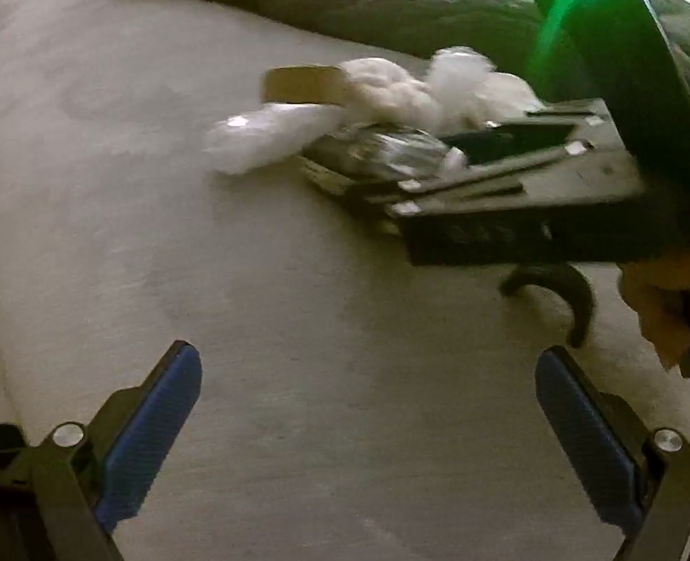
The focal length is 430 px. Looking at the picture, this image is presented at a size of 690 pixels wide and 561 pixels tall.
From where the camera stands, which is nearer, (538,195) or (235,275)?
(538,195)

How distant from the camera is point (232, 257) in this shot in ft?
0.599

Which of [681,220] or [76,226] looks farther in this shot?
[76,226]

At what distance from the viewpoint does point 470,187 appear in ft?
0.417

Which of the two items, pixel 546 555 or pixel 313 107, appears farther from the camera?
pixel 313 107

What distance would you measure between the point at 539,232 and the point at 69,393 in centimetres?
17.1

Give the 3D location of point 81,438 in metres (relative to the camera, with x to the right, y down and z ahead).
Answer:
(-0.052, 0.033, 0.070)

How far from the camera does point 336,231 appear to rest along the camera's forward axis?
202 millimetres

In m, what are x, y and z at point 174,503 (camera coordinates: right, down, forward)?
(-0.057, 0.076, 0.123)

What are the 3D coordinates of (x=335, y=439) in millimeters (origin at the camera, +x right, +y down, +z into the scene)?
(-4, 55, 143)

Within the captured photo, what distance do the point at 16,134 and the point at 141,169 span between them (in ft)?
0.395

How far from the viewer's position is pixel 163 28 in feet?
1.046

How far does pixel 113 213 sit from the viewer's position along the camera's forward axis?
0.187m

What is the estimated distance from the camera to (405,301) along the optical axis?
18.4 cm

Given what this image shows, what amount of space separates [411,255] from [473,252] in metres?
0.021

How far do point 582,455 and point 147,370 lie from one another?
5.61 inches

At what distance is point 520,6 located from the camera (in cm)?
30.3

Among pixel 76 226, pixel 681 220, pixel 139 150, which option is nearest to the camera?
pixel 681 220

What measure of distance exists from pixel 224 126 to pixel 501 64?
0.266 m

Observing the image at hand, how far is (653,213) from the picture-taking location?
8.5 centimetres

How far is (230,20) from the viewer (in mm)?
346

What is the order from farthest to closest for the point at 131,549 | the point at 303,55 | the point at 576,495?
1. the point at 303,55
2. the point at 576,495
3. the point at 131,549

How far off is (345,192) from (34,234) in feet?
0.529
